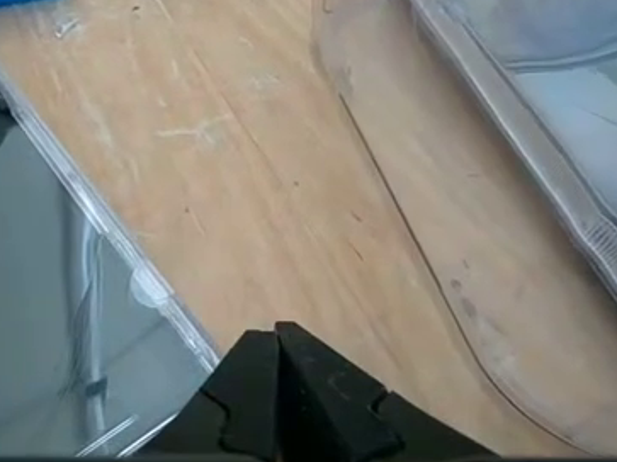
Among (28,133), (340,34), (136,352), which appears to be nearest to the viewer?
(136,352)

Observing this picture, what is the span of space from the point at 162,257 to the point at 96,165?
3.5 centimetres

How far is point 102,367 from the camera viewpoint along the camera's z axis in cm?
10.8

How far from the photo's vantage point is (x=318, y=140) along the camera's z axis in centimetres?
14.6

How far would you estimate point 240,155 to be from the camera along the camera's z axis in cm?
14.2

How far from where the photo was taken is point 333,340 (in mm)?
114

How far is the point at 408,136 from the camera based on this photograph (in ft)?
0.484

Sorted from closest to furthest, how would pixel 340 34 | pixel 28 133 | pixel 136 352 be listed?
pixel 136 352, pixel 28 133, pixel 340 34

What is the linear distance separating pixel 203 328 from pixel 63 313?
0.103ft

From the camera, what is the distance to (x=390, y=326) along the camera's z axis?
4.57 inches

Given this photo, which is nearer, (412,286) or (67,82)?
(412,286)

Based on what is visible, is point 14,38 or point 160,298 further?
point 14,38

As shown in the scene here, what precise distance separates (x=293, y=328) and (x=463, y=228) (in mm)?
49

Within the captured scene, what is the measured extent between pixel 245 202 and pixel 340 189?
0.91 inches

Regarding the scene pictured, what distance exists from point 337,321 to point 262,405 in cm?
4.8

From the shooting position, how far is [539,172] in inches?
5.49

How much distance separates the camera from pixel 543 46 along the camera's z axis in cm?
16.6

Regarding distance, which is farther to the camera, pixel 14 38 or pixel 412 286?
pixel 14 38

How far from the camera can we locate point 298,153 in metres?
0.143

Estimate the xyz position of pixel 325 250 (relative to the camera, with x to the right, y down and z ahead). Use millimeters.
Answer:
(3, 4, 126)

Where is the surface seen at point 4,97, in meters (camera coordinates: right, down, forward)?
(-0.088, -0.039, 0.149)

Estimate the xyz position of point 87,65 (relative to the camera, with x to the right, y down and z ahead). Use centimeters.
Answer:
(-6.7, -5.0, 16.0)

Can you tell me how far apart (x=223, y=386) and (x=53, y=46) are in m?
0.139
